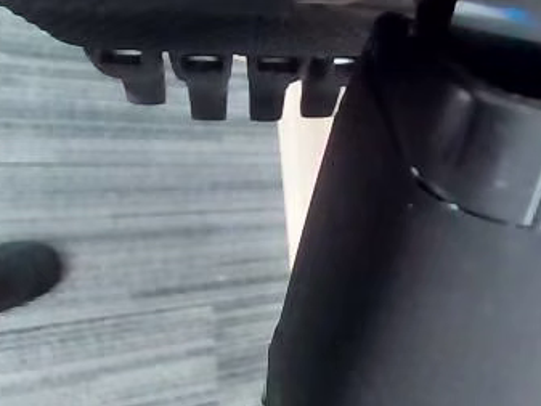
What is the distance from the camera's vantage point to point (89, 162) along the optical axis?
597 millimetres

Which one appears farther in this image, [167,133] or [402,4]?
[167,133]

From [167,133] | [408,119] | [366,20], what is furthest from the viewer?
[167,133]

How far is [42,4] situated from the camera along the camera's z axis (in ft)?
0.206

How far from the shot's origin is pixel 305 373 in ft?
0.204

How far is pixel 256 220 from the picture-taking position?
0.680 m

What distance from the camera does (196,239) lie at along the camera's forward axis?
0.642 m

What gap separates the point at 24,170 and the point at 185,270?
0.225 metres

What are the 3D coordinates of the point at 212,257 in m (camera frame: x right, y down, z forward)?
(-0.078, 0.074, 0.648)

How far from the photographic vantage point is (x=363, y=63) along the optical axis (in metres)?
0.056

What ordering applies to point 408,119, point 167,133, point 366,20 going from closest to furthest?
1. point 408,119
2. point 366,20
3. point 167,133

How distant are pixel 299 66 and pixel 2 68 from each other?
1.864 ft

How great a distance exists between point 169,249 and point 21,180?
19.0 cm

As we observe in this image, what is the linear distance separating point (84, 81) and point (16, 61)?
0.076 m

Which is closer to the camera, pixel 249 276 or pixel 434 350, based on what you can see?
pixel 434 350

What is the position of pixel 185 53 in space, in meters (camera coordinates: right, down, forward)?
(-0.019, -0.033, 0.104)

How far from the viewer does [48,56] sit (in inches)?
23.34

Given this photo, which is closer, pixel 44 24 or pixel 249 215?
pixel 44 24

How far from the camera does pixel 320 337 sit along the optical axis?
5.9 centimetres

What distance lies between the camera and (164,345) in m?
0.609

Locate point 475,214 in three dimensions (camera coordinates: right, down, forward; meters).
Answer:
(0.019, 0.001, 0.044)

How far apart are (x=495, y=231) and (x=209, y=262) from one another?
0.614 metres

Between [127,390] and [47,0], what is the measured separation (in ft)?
1.961
